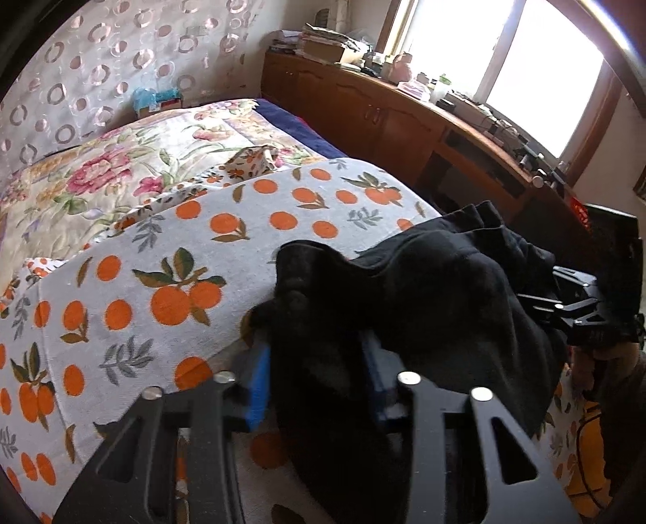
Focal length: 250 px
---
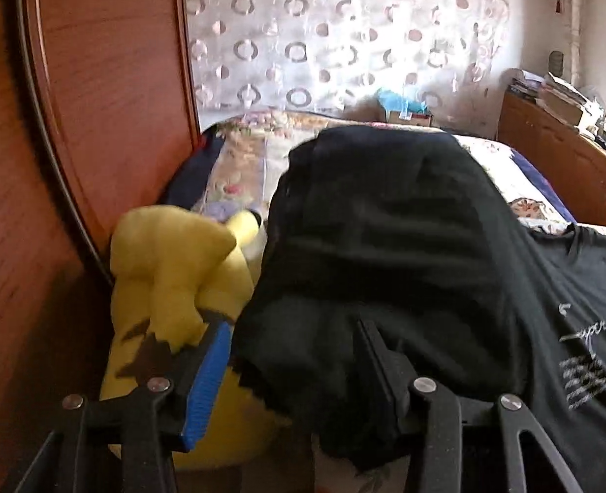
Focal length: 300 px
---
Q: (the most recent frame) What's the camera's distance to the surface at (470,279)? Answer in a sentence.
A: The camera sees the surface at (470,279) at a depth of 13.7 centimeters.
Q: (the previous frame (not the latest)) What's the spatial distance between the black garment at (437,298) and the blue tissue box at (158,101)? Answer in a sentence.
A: As the crow flies, the black garment at (437,298) to the blue tissue box at (158,101) is 174.3 centimeters.
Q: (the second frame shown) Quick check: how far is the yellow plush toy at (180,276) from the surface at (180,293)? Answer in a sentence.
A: The vector from the yellow plush toy at (180,276) to the surface at (180,293) has a length of 2.3 centimeters.
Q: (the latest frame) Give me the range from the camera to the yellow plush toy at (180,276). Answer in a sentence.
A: Along the camera's viewing axis, the yellow plush toy at (180,276) is 32.0 centimeters out.
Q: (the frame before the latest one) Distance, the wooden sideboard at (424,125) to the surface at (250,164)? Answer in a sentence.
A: The vector from the wooden sideboard at (424,125) to the surface at (250,164) has a length of 87.5 centimeters.
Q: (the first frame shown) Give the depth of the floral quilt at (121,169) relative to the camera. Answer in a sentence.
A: The camera is separated from the floral quilt at (121,169) by 54.3 centimeters.
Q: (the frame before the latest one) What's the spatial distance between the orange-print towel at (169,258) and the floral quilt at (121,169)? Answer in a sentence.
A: Measured point to point, the orange-print towel at (169,258) and the floral quilt at (121,169) are 71.3 centimeters apart.
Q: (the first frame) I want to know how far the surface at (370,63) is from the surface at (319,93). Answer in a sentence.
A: The 3D distance between the surface at (370,63) and the surface at (319,93) comes to 41.2 centimeters.
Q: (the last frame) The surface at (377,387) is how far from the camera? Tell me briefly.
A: The surface at (377,387) is at a depth of 7.7 centimeters.
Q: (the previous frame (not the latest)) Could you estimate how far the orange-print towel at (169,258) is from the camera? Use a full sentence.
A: The distance from the camera to the orange-print towel at (169,258) comes out to 13.8 centimeters.
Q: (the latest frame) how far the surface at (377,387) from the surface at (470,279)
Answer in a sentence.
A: The surface at (377,387) and the surface at (470,279) sit about 9.0 centimeters from each other.
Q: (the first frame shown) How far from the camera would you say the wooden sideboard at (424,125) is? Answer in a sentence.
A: The wooden sideboard at (424,125) is at a depth of 96.1 centimeters.
